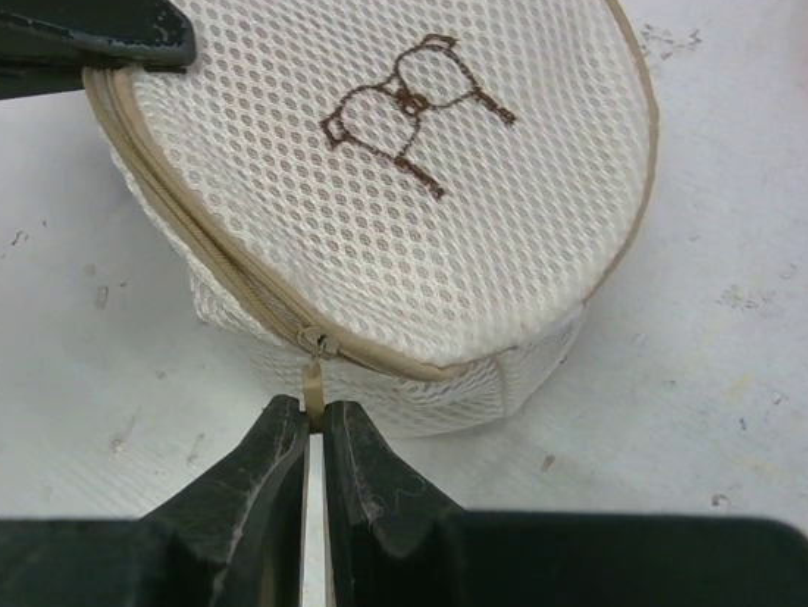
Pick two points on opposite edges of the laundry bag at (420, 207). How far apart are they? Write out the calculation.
Physical size ≈ 13.3 cm
Endpoints: (146, 207), (644, 207)
Apparent size = 644 - 146 = 498 px
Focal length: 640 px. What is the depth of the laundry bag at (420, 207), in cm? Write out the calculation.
Depth = focal length × physical size / apparent size = 640 × 13.3 / 498 = 17.1 cm
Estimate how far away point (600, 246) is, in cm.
16.7
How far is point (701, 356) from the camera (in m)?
0.25
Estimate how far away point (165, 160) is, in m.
0.16
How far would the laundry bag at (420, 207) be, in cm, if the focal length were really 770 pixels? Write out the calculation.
Depth = focal length × physical size / apparent size = 770 × 13.3 / 498 = 20.6 cm
